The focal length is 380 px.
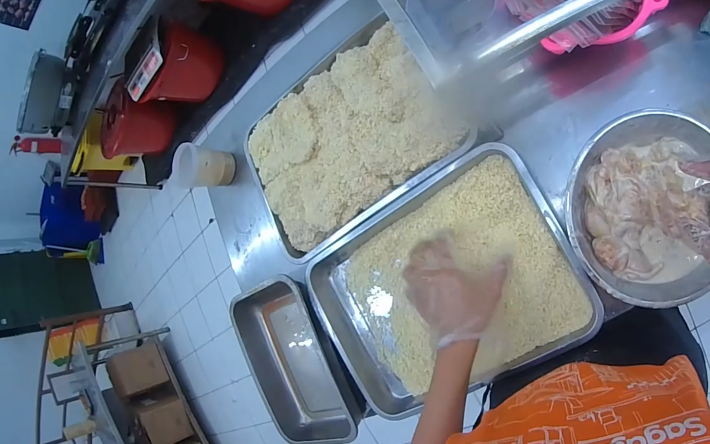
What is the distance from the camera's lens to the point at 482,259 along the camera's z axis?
1.556 ft

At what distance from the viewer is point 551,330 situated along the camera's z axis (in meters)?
0.44

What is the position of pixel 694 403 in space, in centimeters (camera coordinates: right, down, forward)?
(23.2, 13.8, 16.6)

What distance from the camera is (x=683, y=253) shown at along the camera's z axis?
0.34m

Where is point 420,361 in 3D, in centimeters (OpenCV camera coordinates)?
(9.4, 21.7, 55.7)

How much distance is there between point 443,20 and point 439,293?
38.6 cm

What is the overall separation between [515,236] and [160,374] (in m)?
2.62

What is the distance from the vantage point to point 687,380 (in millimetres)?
198

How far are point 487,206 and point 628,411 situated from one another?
0.34m

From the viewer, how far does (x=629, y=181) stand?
1.204ft

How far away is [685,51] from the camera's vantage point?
0.36m

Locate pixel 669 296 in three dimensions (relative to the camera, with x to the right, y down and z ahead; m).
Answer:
(0.354, 0.091, 0.319)

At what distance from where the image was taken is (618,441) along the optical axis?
177 mm

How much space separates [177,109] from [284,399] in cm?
185.8

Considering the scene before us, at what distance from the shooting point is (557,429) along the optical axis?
21.8cm

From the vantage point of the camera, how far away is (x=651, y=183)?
0.35 meters

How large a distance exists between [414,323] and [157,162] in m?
2.51

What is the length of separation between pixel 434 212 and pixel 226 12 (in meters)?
1.94
